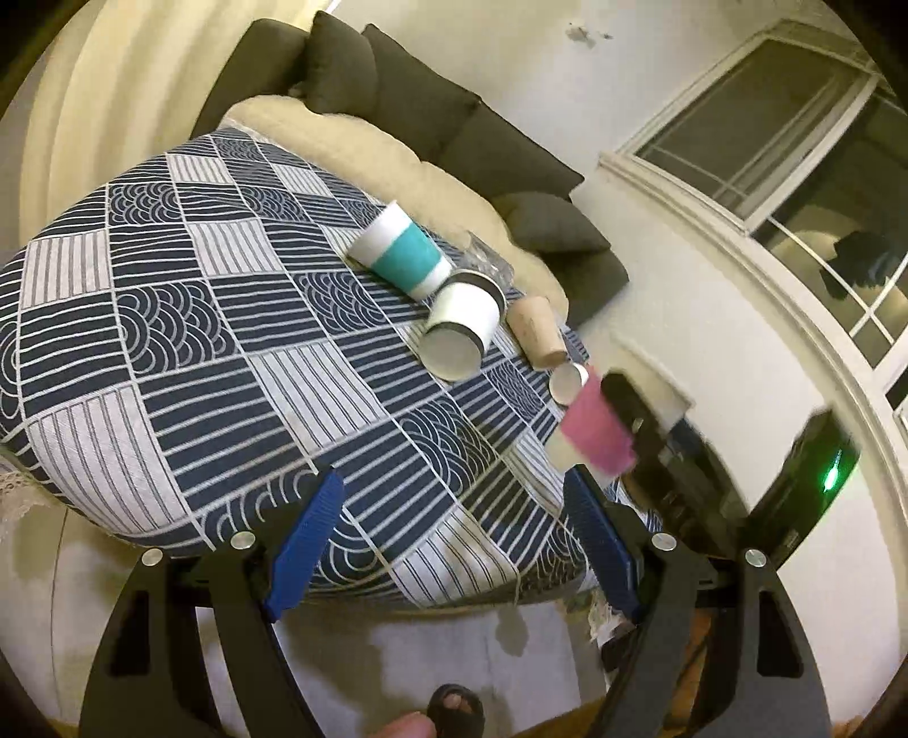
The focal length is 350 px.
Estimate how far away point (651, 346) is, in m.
0.903
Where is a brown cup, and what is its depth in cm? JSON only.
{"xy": [531, 318], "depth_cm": 44.9}
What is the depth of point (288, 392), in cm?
19.6
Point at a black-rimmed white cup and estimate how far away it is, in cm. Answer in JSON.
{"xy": [468, 308], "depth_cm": 30.1}
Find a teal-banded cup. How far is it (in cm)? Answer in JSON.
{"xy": [392, 247], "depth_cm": 30.8}
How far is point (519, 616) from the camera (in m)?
0.681
